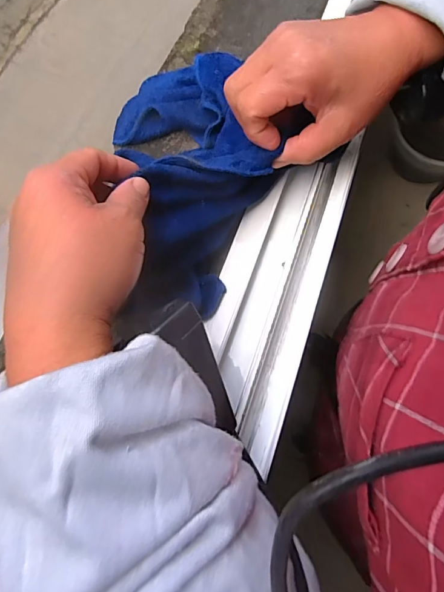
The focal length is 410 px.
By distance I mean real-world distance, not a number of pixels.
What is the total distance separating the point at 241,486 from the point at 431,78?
27.5cm

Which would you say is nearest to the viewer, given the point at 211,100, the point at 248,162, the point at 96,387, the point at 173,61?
the point at 96,387

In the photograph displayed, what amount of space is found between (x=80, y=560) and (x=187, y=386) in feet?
0.202

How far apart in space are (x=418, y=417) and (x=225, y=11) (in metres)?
0.415

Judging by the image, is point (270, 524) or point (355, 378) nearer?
point (270, 524)

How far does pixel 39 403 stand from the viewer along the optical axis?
152 millimetres

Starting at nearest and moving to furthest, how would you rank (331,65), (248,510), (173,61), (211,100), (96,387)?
(96,387)
(248,510)
(331,65)
(211,100)
(173,61)

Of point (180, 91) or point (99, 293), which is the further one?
point (180, 91)

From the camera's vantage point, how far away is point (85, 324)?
18.3cm

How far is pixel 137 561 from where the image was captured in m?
0.155

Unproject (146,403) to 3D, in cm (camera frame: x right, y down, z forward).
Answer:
(-2.8, 3.6, 16.5)

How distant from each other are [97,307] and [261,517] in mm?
114

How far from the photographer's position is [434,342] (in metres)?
0.205

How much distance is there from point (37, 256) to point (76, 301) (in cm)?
2.6

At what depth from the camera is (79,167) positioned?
21.4cm

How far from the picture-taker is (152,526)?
15.7cm

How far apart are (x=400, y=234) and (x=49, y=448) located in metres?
1.443

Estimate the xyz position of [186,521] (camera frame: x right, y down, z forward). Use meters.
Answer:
(-0.012, 0.073, 0.164)

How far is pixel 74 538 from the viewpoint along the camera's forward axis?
0.150 m

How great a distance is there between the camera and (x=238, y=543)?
18.0 centimetres

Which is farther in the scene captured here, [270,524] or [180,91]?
[180,91]

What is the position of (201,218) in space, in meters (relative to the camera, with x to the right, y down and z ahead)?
(-0.015, -0.058, 0.287)

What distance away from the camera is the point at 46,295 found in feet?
0.585
